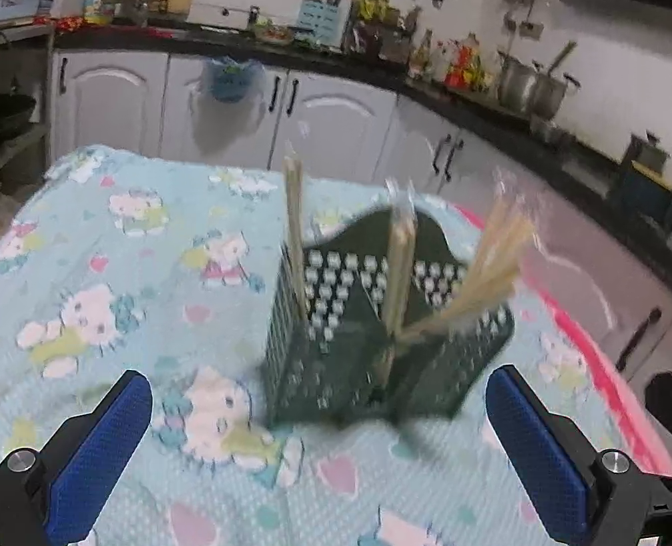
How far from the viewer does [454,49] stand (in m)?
1.52

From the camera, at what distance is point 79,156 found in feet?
1.84

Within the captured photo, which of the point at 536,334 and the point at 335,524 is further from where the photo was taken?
the point at 536,334

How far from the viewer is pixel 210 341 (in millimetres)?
351

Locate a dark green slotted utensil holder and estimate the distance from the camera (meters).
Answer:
(381, 347), 0.274 meters

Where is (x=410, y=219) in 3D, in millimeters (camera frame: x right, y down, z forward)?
(38, -27, 207)

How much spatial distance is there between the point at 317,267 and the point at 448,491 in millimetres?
205

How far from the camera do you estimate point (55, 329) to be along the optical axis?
30.2 cm

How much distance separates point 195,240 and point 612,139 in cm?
131.4

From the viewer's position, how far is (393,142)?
1.44 meters

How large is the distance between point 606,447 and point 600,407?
0.07 m

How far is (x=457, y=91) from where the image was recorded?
116.5cm

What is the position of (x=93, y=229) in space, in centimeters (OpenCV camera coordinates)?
(-29.6, -5.3, 43.8)

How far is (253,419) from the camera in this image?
29.7 cm

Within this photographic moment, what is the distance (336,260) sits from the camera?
0.31 meters

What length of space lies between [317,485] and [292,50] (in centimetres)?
150.4

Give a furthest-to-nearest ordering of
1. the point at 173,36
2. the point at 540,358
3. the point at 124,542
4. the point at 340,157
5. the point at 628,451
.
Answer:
the point at 340,157 > the point at 173,36 > the point at 540,358 > the point at 628,451 > the point at 124,542

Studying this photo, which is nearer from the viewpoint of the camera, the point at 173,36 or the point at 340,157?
the point at 173,36

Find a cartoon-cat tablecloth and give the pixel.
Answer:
[101, 254]
